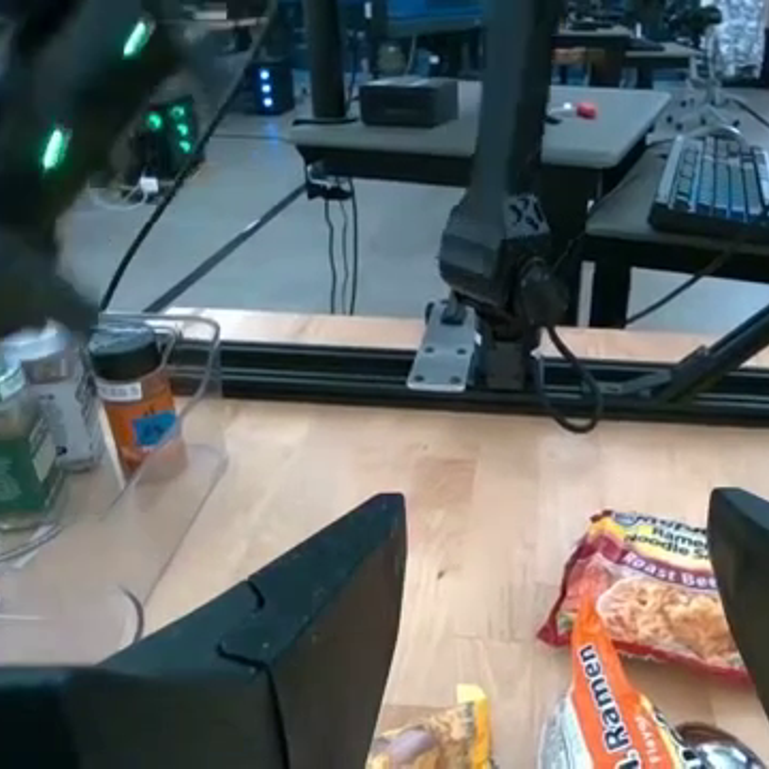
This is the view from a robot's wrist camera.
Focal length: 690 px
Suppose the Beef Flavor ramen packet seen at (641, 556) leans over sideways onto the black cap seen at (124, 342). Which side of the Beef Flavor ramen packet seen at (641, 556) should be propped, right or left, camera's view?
Left.
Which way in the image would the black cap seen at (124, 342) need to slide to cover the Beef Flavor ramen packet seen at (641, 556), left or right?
Right.
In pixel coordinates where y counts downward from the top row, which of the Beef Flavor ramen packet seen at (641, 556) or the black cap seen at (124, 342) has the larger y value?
The Beef Flavor ramen packet.
